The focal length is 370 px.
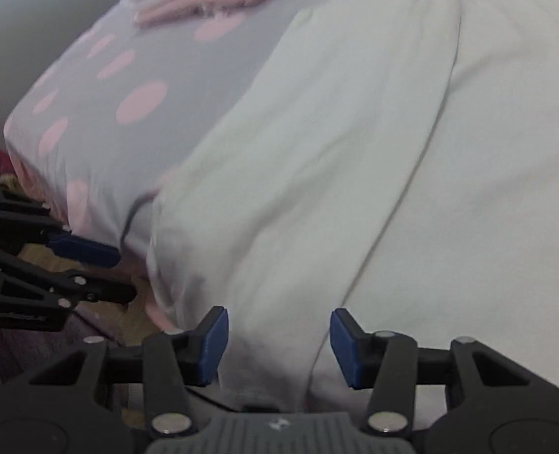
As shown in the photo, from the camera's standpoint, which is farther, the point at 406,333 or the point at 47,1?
the point at 47,1

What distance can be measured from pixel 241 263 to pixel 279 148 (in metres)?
0.099

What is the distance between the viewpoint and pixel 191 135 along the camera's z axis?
1.105 feet

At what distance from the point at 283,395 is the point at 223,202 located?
0.148 meters

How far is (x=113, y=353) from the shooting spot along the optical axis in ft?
0.279

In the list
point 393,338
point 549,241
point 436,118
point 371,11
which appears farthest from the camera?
point 371,11

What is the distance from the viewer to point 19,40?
117.0 centimetres

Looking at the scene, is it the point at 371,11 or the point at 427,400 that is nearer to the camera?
the point at 427,400

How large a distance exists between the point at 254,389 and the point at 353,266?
99mm

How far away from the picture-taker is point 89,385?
6.4cm

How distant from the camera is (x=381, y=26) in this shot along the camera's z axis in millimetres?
331

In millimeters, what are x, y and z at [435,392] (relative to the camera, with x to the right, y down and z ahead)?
(73, 77, 149)

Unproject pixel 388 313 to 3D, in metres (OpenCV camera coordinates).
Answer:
(0.061, 0.048, 0.197)

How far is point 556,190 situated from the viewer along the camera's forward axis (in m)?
0.194

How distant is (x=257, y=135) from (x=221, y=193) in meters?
0.062

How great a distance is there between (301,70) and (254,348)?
256 millimetres

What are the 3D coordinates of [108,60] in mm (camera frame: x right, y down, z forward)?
(-290, -284, 533)

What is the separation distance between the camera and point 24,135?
0.543m

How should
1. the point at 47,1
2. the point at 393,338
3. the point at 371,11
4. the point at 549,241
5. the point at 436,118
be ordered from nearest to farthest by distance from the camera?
the point at 393,338, the point at 549,241, the point at 436,118, the point at 371,11, the point at 47,1

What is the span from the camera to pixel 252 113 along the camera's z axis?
32.2 cm

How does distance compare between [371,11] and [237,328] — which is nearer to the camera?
[237,328]

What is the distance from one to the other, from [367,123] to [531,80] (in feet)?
0.533

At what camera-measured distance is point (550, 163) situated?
0.204m
